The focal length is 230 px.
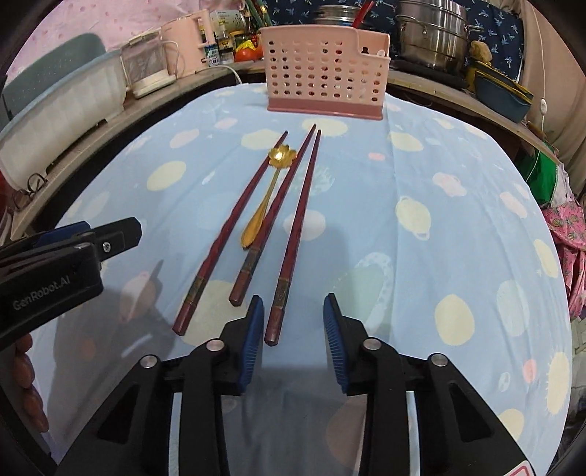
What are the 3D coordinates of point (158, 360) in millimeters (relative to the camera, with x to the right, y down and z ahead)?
(-49, 41, 63)

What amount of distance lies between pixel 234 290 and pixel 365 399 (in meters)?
0.100

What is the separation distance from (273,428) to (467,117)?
84.6 cm

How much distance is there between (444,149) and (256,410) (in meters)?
0.351

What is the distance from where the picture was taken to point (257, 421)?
0.091 m

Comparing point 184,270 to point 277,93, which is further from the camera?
point 277,93

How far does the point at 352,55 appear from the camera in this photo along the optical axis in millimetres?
220

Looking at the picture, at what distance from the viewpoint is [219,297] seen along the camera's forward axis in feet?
0.445

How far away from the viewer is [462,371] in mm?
94

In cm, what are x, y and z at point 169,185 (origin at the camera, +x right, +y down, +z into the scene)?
(-13.3, -6.4, 20.9)

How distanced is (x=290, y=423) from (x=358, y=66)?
38.1 cm

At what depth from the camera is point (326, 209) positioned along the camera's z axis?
175mm

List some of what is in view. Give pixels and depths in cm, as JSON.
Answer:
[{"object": "pale blue spotted cloth", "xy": [421, 176], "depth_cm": 20.2}, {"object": "gold flower-bowled spoon", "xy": [269, 187], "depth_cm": 19.4}, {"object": "pink perforated plastic utensil basket", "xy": [324, 77], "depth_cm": 26.3}]

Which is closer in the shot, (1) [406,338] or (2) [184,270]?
(1) [406,338]

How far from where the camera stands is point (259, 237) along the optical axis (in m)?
0.158

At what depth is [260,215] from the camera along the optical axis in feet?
0.569

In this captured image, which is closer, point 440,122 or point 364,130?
point 364,130

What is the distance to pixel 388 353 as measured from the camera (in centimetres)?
6.9
